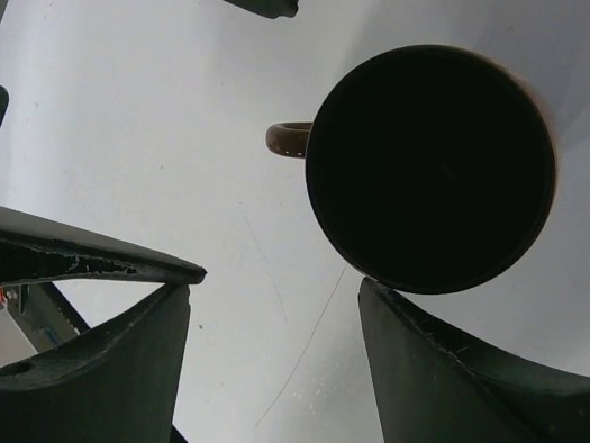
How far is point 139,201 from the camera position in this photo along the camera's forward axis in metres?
0.34

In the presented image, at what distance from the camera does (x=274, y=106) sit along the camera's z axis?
0.24 metres

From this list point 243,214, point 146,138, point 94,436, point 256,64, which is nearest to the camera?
point 94,436

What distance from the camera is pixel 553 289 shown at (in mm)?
186

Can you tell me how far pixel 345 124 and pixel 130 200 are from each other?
0.26 meters

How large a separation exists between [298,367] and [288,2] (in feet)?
0.72

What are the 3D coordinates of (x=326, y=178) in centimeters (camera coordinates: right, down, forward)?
(1.0, -1.4, 14.5)

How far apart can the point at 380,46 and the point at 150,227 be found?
0.23 metres

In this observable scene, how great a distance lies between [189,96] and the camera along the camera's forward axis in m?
0.28

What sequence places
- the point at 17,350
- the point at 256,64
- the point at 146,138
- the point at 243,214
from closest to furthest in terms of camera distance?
the point at 256,64
the point at 243,214
the point at 146,138
the point at 17,350

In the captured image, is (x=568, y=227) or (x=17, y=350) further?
(x=17, y=350)

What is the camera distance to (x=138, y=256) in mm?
122

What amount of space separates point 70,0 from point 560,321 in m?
0.38

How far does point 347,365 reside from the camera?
0.26 meters

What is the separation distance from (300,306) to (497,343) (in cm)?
11.2

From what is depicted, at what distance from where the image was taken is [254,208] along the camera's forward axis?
0.27 m

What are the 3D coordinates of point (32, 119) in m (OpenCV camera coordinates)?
(-0.255, -0.099, 0.416)

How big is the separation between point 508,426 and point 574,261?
0.15 meters

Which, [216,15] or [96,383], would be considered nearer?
[96,383]

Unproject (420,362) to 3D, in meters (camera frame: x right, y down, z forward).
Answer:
(0.025, 0.028, 0.087)

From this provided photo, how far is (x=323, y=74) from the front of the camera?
22.3 centimetres

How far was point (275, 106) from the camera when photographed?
9.64 inches

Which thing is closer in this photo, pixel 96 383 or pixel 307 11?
pixel 96 383
